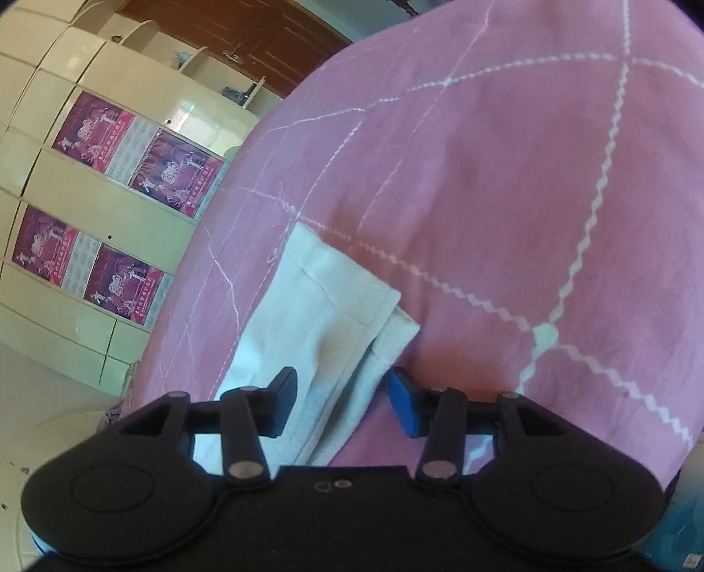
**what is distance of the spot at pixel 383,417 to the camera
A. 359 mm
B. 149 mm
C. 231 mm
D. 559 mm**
B

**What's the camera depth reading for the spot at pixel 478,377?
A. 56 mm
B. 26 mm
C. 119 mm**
C

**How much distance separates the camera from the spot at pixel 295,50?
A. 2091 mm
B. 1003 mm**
A

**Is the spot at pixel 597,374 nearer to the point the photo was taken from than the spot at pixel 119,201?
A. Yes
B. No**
A

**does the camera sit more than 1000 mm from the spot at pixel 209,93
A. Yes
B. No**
A

